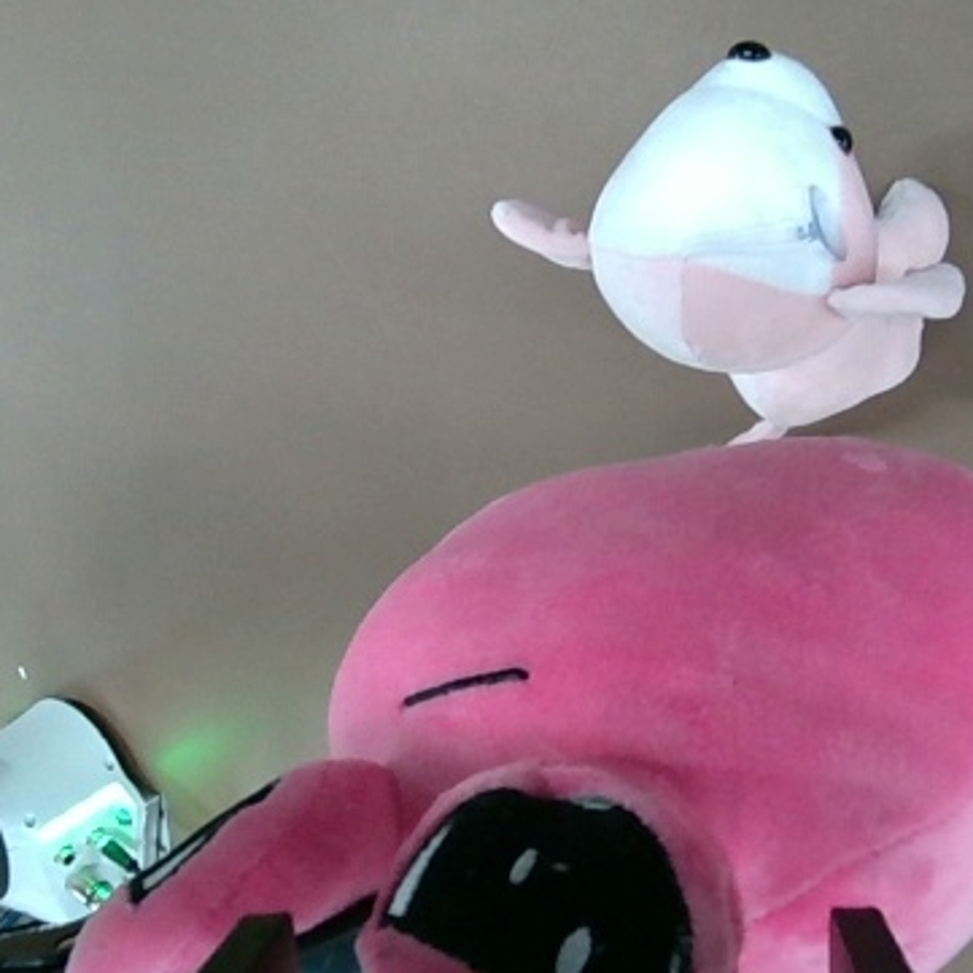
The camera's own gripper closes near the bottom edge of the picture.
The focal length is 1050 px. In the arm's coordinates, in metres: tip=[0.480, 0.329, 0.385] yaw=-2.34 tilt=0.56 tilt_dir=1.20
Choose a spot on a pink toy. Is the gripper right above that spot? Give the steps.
Pink toy: pixel (699, 702)
Where the gripper would land: (563, 939)
Gap right in the image ≈ 0.006 m
Gap up in the image ≈ 0.028 m
Image right, in the arm's axes = (cos(yaw), sin(yaw)) = (cos(-2.34), sin(-2.34)) = (-0.696, -0.718)
Image up, in the arm's axes = (-sin(yaw), cos(yaw)) = (0.718, -0.696)
Move = gap right × image right + gap up × image up = 0.006 × (-0.696, -0.718) + 0.028 × (0.718, -0.696) = (0.016, -0.024) m
New position = tip + move = (0.480, 0.329) + (0.016, -0.024) = (0.496, 0.305) m
Length of the move = √(0.016² + (-0.024)²) = 0.029 m
Lined up (within 0.02 m)? 0.029 ≥ 0.02, so no
